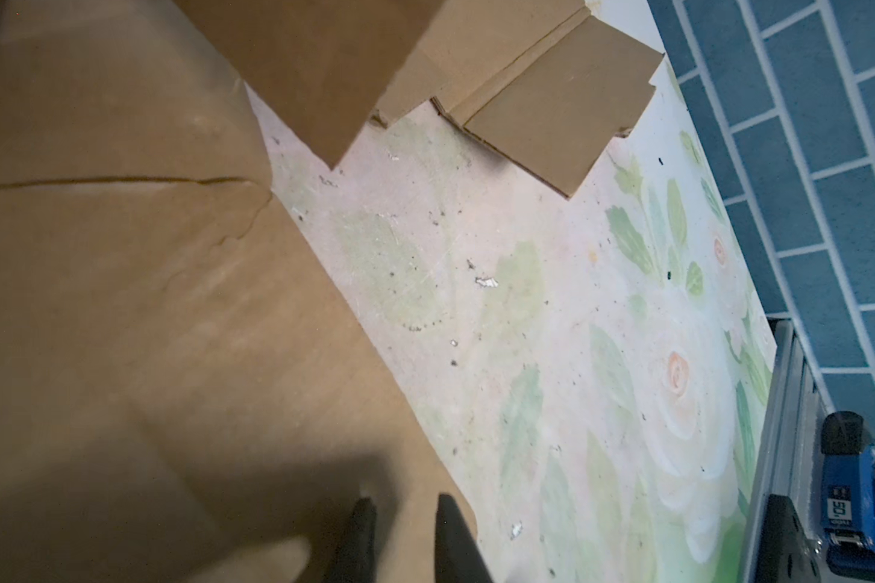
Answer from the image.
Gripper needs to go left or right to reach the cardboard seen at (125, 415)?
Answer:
Left
